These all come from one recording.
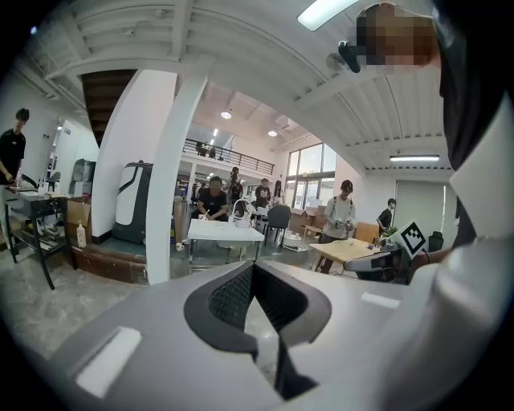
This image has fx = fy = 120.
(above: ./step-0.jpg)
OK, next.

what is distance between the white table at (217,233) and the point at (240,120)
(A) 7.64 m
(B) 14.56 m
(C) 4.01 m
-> A
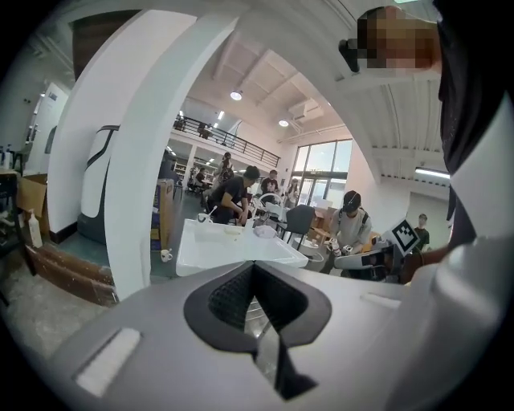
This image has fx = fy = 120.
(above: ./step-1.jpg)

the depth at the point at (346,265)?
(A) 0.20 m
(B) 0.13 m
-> A
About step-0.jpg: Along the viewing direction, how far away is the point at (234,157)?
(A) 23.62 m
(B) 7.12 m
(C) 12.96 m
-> B
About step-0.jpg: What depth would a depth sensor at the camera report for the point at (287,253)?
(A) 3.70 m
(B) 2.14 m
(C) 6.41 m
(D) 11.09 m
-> B
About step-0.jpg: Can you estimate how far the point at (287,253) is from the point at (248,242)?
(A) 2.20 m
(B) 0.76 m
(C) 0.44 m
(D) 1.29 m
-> D
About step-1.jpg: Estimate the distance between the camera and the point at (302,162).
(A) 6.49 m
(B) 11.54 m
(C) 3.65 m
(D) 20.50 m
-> A
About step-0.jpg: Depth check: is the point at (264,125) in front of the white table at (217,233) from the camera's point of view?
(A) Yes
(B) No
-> B
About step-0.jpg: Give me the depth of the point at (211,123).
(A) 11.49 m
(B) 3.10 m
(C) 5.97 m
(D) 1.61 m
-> C
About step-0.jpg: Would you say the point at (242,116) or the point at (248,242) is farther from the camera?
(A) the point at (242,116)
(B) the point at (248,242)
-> A
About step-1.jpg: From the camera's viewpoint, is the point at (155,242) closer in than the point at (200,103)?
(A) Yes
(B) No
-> A
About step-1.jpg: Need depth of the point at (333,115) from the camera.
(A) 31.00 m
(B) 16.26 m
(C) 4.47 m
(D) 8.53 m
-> C
